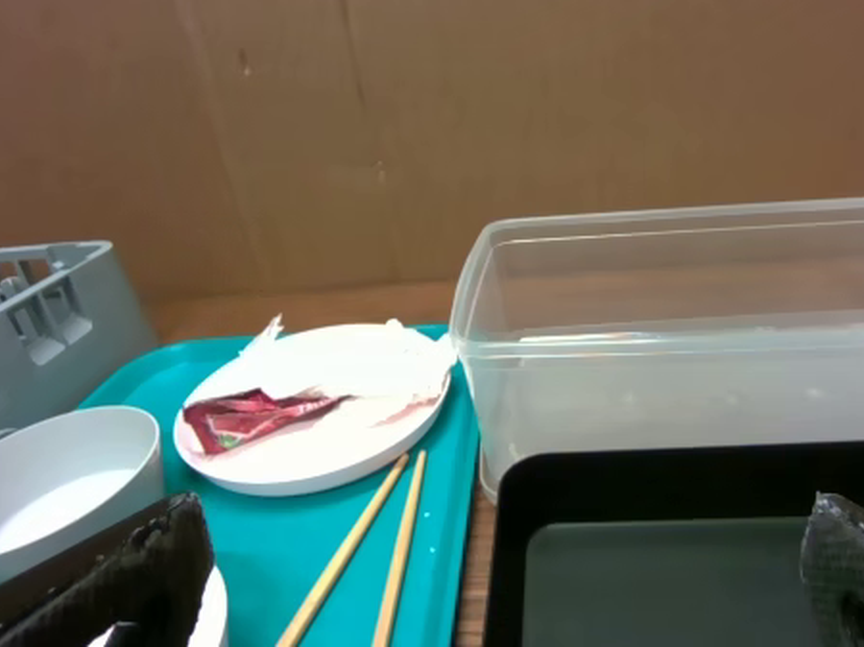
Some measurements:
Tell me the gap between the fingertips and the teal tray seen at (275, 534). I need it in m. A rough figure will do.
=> 0.29
